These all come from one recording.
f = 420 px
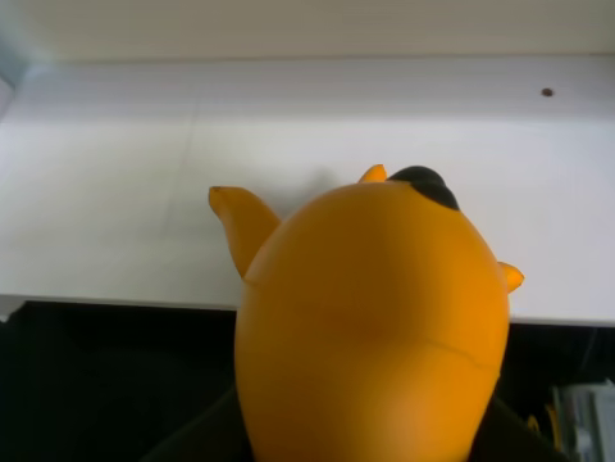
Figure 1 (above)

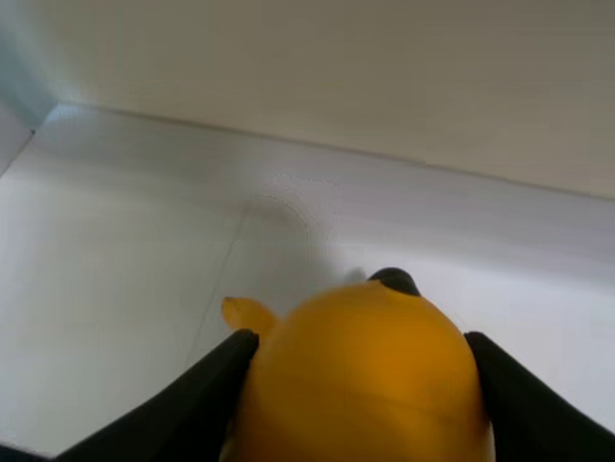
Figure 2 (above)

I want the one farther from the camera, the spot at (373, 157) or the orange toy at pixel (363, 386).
the spot at (373, 157)
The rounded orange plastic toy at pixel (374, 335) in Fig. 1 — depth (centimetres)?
6.1 cm
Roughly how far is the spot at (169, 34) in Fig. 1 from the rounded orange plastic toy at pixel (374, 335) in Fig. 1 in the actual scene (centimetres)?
31.3 cm
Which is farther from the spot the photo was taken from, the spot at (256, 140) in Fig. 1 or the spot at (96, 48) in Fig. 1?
the spot at (96, 48) in Fig. 1
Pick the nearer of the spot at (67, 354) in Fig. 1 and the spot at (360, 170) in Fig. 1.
the spot at (360, 170) in Fig. 1
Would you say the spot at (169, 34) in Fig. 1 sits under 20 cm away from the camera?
no
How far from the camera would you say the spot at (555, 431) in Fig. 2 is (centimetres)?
5.9 cm
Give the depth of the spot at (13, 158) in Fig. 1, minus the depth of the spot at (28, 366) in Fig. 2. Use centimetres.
9.5 cm
